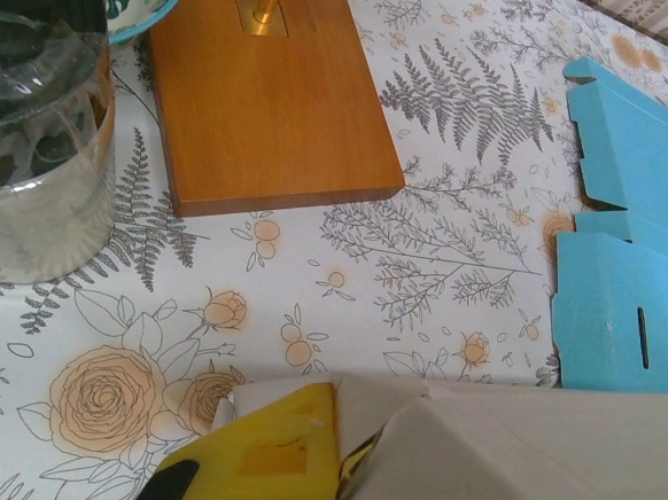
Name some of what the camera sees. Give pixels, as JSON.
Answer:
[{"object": "clear glass jar", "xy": [30, 164]}]

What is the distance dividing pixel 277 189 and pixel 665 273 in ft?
0.92

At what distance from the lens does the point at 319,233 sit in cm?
23.3

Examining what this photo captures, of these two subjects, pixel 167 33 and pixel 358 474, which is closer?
pixel 358 474

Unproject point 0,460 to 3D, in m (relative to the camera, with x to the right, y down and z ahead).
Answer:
(-0.115, 0.073, 0.153)

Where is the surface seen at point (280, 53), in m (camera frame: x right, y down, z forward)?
(-0.028, -0.105, 0.236)

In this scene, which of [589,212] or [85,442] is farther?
[589,212]

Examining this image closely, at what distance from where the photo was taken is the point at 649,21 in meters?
0.48

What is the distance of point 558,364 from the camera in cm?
27.4

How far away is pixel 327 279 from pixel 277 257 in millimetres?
28

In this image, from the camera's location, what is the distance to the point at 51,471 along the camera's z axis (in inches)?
6.22

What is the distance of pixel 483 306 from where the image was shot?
263 mm

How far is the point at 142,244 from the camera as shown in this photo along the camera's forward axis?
0.639 ft

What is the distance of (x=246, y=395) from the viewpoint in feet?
0.61

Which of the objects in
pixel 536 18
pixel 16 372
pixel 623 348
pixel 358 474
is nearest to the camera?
pixel 358 474

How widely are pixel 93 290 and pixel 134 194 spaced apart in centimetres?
4.6

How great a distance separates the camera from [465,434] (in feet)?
0.22

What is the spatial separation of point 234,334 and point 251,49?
0.14m
